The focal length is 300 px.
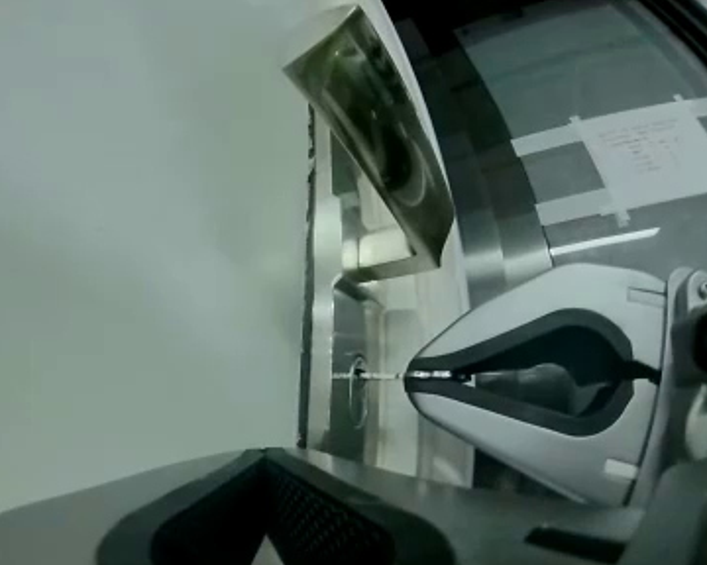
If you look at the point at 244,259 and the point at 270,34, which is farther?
the point at 270,34

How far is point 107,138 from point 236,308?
0.240 ft

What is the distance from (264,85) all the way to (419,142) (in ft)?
0.356

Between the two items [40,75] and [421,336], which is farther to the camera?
[421,336]

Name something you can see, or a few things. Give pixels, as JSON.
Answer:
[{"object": "thin key", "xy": [401, 375]}]

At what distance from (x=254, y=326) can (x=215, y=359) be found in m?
0.023

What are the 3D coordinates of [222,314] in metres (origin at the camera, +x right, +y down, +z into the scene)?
(-0.045, 0.011, 0.096)

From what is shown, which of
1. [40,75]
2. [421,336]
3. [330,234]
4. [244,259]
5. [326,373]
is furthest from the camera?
[421,336]

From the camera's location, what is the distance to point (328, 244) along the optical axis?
15.5 centimetres

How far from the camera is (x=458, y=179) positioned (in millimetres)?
607

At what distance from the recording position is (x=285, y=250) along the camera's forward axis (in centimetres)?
13.7

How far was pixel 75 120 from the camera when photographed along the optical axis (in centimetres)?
5.5

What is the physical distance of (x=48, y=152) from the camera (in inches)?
1.89

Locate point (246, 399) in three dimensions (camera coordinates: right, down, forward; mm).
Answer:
(-38, 43, 99)

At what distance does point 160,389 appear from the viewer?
6.9 centimetres

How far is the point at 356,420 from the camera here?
147 millimetres

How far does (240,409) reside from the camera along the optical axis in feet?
0.312
